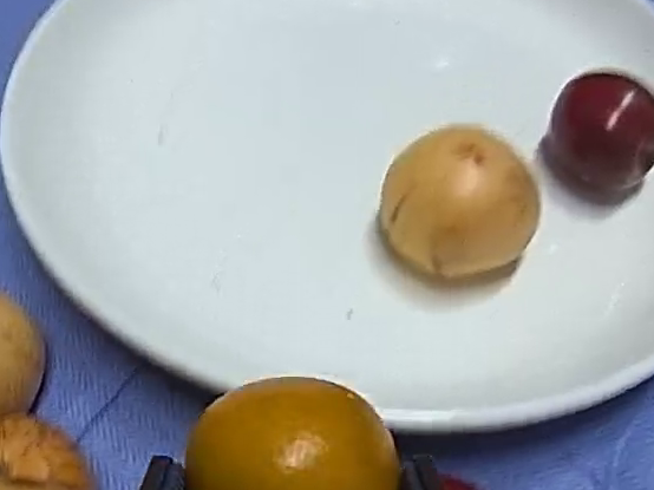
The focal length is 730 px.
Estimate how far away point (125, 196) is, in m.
0.231
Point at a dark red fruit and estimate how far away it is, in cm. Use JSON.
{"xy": [607, 134], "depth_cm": 21.4}
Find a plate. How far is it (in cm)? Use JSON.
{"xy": [229, 161], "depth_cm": 24.3}
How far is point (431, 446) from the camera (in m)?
0.194
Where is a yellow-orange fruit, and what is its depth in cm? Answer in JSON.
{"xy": [290, 482], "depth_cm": 11.0}
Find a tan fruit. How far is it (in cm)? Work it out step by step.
Position in the image: (459, 204)
Edges: (379, 204), (541, 204)
Size in pixels = 541 - 379 = 162 px
True size ~ 4.6 cm
Depth = focal length * true size / size in pixels = 730 * 4.6 / 162 = 20.7 cm
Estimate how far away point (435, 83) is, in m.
0.266
